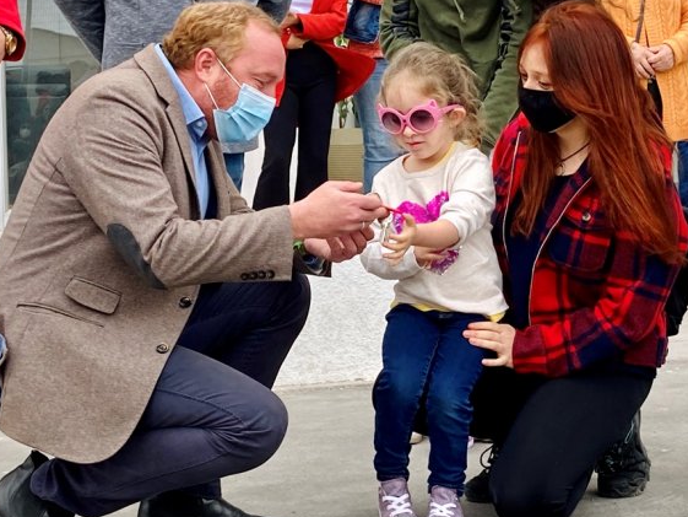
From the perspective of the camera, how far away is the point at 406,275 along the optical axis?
3663 millimetres

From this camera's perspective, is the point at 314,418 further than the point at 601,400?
Yes

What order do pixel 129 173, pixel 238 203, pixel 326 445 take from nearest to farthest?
pixel 129 173
pixel 238 203
pixel 326 445

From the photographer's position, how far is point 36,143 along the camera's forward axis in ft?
20.7

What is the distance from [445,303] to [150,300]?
814 millimetres

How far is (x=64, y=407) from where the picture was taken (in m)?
3.15

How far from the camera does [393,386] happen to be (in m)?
3.57

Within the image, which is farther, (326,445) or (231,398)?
(326,445)

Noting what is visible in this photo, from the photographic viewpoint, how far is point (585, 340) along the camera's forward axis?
3608 mm

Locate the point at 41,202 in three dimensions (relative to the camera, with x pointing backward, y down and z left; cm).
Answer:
(-324, -13, 68)

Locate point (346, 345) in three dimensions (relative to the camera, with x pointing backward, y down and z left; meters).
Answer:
(-5.55, 0.34, -0.01)

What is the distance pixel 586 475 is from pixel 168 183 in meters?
1.30

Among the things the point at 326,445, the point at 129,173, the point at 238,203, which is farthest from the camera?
the point at 326,445

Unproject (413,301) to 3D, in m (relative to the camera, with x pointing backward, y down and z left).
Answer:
(-3.73, 0.11, -0.18)

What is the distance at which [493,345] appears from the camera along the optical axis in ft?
11.8

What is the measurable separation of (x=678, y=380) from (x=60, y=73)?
3049 millimetres

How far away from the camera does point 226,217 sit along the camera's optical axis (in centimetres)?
327

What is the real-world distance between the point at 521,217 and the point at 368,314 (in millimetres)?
1953

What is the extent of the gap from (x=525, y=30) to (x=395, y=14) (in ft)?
1.62

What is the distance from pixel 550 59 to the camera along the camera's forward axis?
361 centimetres

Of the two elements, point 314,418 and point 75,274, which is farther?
point 314,418

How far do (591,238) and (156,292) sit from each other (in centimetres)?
112

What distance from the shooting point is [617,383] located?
3.67m
